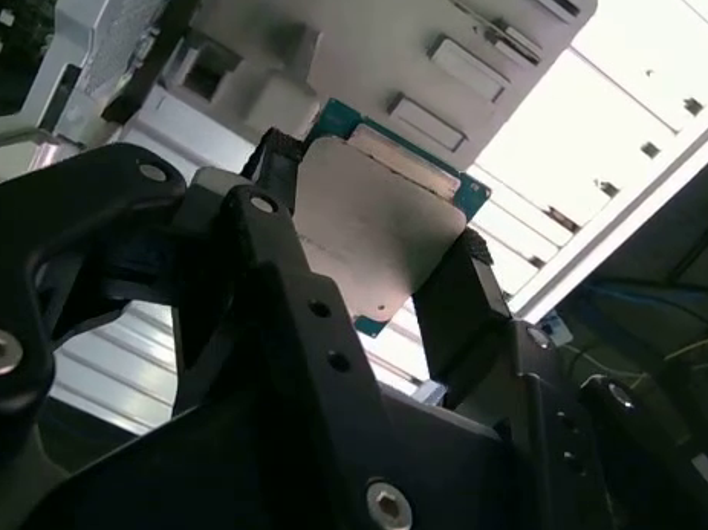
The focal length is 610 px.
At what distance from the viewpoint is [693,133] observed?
0.441m

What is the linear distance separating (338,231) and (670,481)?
3.33 inches

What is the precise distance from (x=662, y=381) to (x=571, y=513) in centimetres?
172.6

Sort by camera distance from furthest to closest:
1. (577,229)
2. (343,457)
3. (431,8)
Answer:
(577,229) → (431,8) → (343,457)

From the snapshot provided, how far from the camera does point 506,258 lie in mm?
499

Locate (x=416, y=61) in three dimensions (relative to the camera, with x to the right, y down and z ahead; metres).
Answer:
(0.042, -0.137, 0.405)

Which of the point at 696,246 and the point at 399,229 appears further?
the point at 696,246

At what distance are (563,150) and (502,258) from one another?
9.9 centimetres

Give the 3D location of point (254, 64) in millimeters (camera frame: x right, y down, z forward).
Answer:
(-68, -136, 404)

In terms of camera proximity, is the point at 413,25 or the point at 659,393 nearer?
the point at 413,25

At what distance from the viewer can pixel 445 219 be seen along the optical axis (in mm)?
147

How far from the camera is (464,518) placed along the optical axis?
77mm

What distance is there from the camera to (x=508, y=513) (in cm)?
8.2

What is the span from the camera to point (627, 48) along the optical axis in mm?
411

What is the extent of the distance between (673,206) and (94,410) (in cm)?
127.0

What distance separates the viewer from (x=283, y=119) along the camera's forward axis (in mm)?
284

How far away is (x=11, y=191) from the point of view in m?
0.084
